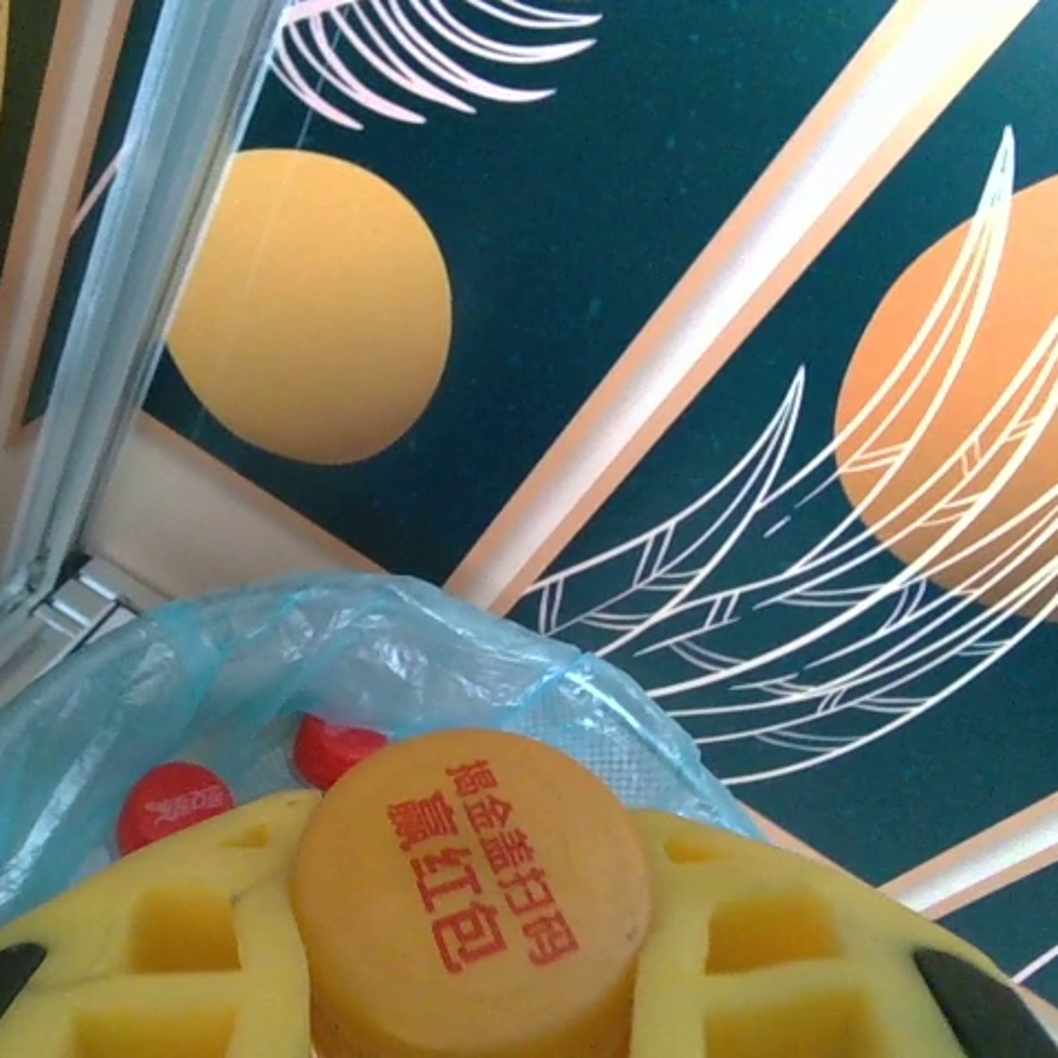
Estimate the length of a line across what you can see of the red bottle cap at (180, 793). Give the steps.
Real size ≈ 2.7 cm
Edge pixels: (120, 819), (217, 778)
Size in the image = √((217 − 120)² + (819 − 778)²) = 105 px
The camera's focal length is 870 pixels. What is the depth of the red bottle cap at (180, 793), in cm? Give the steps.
Distance from the camera = focal length × real size / size in the image = 870 × 2.7 / 105 = 22.4 cm
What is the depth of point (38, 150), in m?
0.354
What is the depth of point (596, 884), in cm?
7.1
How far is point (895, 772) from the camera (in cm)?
51.6
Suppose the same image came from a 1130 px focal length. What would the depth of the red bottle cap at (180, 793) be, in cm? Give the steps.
Distance from the camera = focal length × real size / size in the image = 1130 × 2.7 / 105 = 29.1 cm
